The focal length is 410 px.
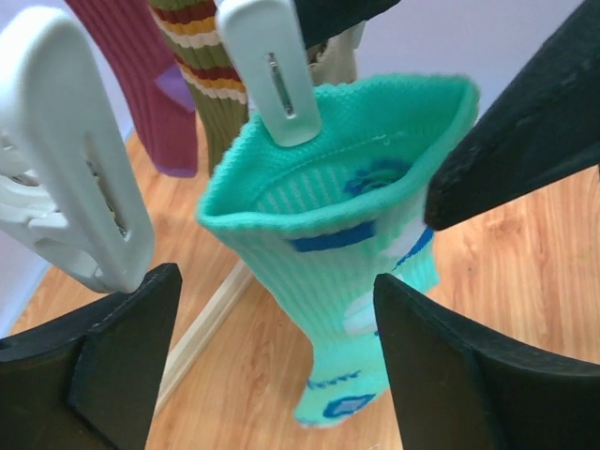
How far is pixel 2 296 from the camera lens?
508mm

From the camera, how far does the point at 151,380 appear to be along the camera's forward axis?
4.59 inches

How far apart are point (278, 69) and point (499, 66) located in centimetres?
60.7

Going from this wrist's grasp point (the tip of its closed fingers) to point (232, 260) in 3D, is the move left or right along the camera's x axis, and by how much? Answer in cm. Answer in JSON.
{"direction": "left", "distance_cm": 8.1}

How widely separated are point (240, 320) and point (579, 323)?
37.3 cm

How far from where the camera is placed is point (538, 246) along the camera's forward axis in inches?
19.63

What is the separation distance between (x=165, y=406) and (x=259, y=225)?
16.28 inches

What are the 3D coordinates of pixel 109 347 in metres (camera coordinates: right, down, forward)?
(-0.042, 0.027, 0.087)

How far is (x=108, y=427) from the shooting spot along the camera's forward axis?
8.7 cm

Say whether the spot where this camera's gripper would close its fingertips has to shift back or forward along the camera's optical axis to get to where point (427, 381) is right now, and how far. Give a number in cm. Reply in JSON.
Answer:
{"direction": "back", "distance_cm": 5.2}

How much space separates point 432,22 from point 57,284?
63.0cm

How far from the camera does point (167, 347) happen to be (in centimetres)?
13.3

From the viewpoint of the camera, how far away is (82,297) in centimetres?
52.0

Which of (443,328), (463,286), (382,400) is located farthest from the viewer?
(463,286)

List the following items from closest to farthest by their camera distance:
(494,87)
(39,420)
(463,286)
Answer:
1. (39,420)
2. (463,286)
3. (494,87)

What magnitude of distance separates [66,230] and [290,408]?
0.402 m

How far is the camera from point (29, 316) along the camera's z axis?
51.2 centimetres

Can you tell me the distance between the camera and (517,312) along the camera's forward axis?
45.7cm

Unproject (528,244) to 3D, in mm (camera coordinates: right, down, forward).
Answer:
(275, 23, 501)

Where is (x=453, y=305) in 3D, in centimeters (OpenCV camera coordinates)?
(17.4, 9.1, 46.8)

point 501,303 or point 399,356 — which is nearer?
point 399,356

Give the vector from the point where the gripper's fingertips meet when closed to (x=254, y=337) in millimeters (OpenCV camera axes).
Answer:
(-45, 111, 321)

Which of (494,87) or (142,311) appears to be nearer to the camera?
(142,311)

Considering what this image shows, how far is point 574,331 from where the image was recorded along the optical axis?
17.35 inches

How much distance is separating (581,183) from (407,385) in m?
0.554

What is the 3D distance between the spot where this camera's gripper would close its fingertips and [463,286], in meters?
0.389

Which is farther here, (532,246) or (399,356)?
(532,246)
